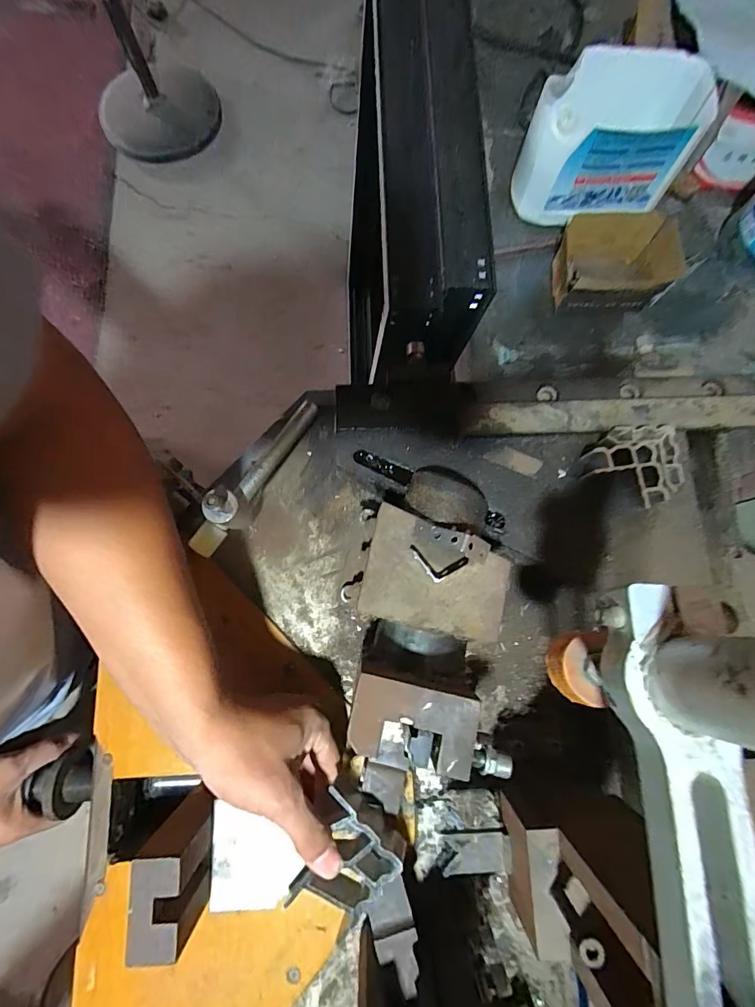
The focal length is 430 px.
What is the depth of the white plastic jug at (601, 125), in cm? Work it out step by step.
Endpoints: (529, 123), (712, 123)
True span: about 24.3 cm
Span in the image = 712 - 529 = 183 px
Depth = focal length * true span / span in the image = 430 * 24.3 / 183 = 57.1 cm
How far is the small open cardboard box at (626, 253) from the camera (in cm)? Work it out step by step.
Endpoints: (552, 260), (685, 260)
True span: about 18.3 cm
Span in the image = 685 - 552 = 133 px
Depth = focal length * true span / span in the image = 430 * 18.3 / 133 = 59.2 cm
